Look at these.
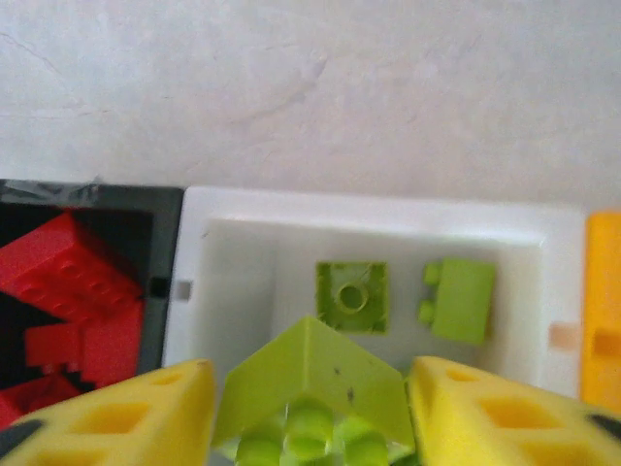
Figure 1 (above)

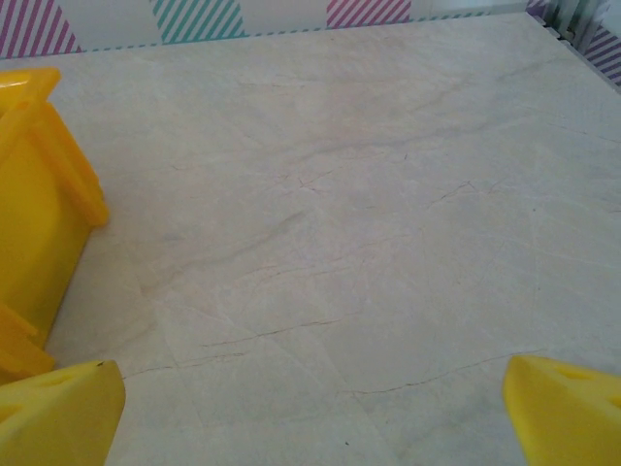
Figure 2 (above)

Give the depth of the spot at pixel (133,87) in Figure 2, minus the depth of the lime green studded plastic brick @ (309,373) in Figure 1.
24.9 centimetres
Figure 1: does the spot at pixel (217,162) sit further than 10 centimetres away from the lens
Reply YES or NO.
YES
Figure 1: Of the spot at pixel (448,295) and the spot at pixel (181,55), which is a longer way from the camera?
the spot at pixel (181,55)
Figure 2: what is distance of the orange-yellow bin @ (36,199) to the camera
16.8 centimetres
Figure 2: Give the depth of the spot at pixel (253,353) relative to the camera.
16.6 centimetres
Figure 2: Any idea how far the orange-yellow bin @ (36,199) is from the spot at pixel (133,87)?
19.2 centimetres
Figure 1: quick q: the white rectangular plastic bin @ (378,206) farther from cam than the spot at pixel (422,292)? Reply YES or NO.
NO
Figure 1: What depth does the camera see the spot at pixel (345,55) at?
20.3 centimetres
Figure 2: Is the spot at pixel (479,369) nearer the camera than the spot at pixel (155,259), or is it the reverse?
the spot at pixel (479,369)
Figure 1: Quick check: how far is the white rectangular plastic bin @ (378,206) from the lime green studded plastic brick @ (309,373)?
5.8 centimetres
